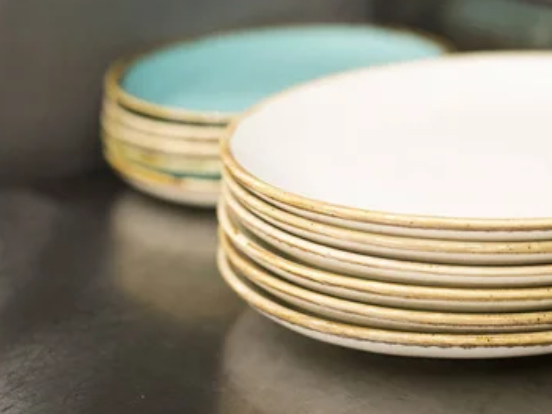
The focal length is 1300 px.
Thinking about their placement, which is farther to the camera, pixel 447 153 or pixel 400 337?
pixel 447 153

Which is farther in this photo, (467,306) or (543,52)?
(543,52)

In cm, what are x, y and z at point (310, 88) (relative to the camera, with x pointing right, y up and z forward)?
(3, 9, 100)

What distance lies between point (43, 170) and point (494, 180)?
0.44 m

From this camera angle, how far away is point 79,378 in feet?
2.69

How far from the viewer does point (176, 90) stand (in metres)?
1.17

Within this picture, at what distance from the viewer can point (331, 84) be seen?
1.01 m

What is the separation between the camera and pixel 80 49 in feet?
3.82

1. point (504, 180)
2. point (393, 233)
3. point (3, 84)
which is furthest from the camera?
point (3, 84)

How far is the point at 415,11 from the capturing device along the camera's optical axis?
1300mm

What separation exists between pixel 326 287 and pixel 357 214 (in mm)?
52

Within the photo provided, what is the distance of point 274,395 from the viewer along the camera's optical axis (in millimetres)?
786

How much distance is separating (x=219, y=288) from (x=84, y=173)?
29 centimetres

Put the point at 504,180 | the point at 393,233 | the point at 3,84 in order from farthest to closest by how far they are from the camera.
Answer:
the point at 3,84 → the point at 504,180 → the point at 393,233

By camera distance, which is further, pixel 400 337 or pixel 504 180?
pixel 504 180

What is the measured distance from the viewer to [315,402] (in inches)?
30.6

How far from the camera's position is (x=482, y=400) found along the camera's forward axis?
30.2 inches

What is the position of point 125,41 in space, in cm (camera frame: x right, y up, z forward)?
(-14, 15, 119)

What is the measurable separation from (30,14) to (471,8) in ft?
1.35

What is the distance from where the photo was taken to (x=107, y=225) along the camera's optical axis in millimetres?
1069

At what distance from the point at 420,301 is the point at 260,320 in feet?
0.56

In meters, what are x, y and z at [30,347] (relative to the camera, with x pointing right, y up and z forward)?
(-0.16, -0.09, 0.87)

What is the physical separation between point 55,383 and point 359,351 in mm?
190
